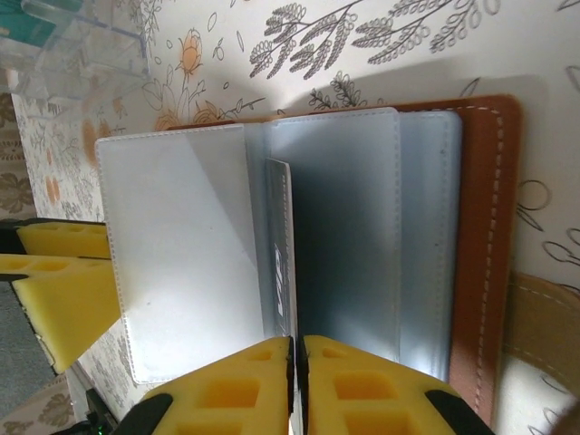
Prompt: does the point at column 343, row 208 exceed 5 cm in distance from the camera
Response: yes

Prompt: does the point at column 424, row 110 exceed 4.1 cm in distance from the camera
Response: yes

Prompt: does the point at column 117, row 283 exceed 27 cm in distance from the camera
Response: no

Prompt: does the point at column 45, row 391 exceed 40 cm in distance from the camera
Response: yes

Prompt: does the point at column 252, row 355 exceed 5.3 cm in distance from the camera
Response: yes

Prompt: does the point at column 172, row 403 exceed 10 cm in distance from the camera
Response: no

